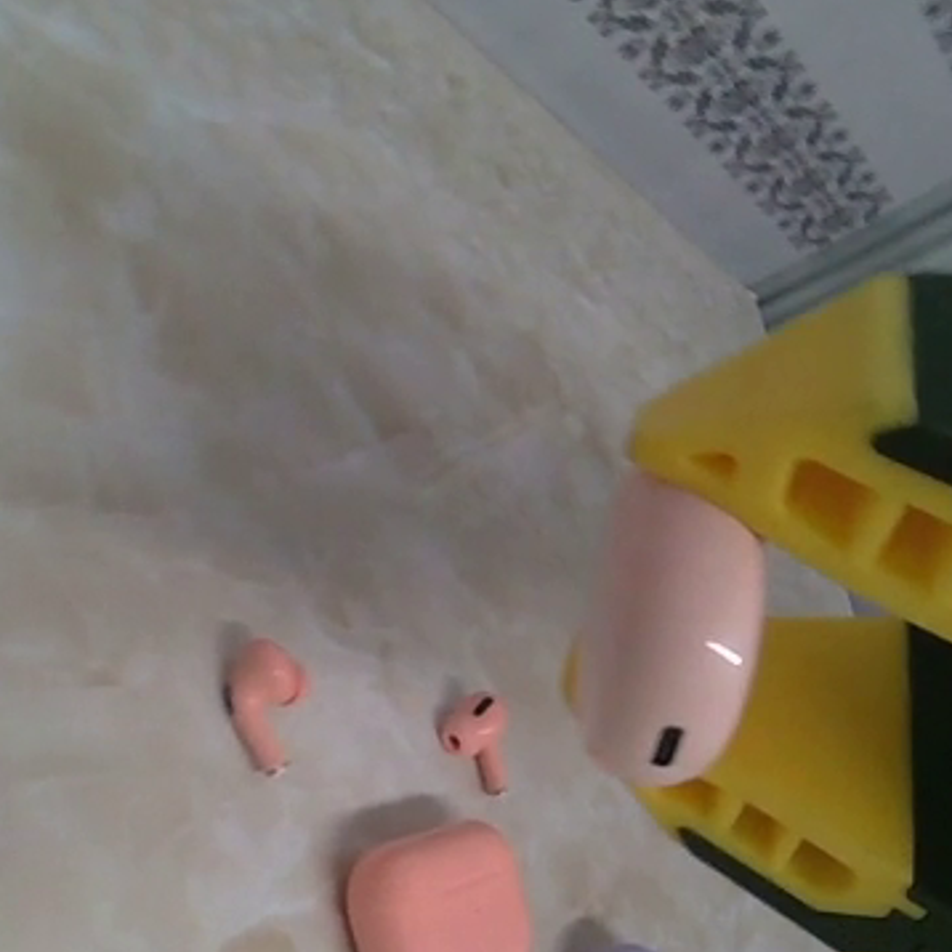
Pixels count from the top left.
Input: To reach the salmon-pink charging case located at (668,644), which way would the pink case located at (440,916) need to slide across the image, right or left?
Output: right
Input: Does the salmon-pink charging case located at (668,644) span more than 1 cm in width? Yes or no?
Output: yes
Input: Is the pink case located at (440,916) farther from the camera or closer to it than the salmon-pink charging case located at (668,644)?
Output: farther
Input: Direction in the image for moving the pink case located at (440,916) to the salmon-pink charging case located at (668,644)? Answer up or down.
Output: up
